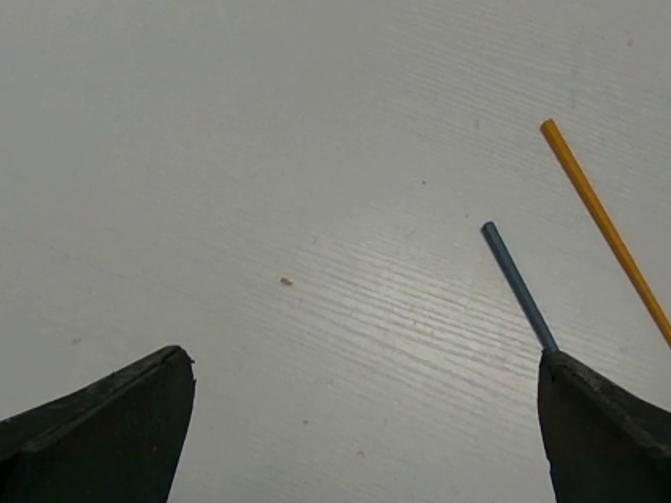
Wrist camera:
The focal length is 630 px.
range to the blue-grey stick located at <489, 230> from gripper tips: 23.5 cm.
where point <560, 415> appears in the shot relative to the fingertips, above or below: Below.
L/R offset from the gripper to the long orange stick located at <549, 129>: Right: 10.5 cm.
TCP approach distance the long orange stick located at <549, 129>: 24.1 cm.
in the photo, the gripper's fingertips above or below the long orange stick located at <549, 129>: Below.
